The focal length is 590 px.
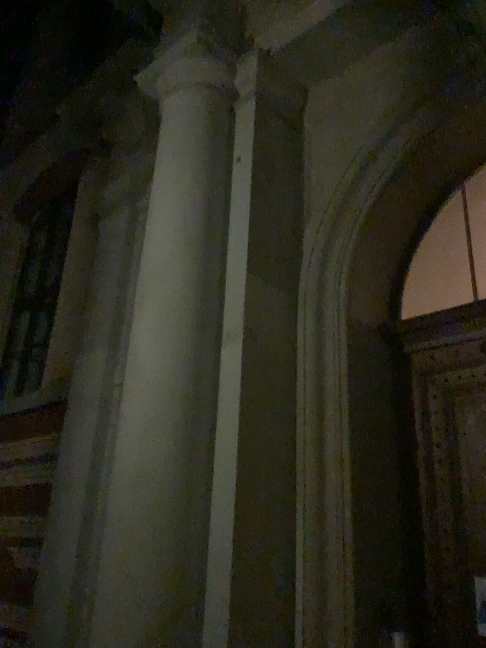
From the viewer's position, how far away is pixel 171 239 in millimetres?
3849

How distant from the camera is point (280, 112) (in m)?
4.68

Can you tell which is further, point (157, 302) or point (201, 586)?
point (157, 302)

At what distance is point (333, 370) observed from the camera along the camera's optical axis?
380 cm

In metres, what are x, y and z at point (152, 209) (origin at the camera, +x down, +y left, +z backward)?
(-0.77, 0.61, -3.91)

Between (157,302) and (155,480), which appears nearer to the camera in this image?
(155,480)

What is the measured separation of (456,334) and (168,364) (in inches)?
74.5

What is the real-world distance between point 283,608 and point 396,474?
1.07m

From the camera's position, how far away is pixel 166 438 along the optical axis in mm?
3329

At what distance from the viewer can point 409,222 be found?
4328mm

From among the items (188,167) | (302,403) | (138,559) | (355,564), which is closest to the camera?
(138,559)

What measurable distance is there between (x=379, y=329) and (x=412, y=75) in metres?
1.74

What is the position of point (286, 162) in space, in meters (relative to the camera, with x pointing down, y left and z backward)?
(-1.25, -0.34, -4.53)

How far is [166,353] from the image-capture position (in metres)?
3.52

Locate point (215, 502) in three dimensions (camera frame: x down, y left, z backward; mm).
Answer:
(1017, 158, -3366)

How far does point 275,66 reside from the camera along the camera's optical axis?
4.59m

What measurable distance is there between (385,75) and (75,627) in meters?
3.99

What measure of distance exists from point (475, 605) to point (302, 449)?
1.28 m

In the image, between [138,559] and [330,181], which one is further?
[330,181]

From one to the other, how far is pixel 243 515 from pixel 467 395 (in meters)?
1.62

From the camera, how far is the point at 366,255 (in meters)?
4.15

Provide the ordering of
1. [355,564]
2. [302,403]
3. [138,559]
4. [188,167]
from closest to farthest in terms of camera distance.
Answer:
[138,559] → [355,564] → [302,403] → [188,167]

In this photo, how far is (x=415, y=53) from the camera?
3.96 m
